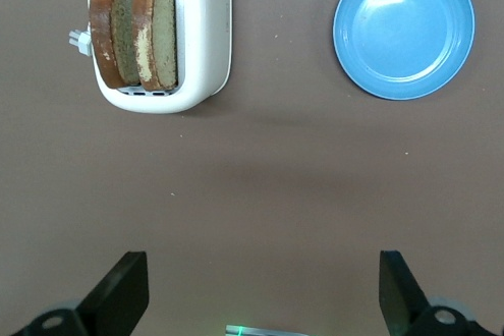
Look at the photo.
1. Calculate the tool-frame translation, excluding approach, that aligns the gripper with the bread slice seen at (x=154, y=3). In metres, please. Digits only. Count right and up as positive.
[-0.116, 0.143]
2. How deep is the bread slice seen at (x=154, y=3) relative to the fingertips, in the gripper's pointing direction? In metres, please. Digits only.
0.216
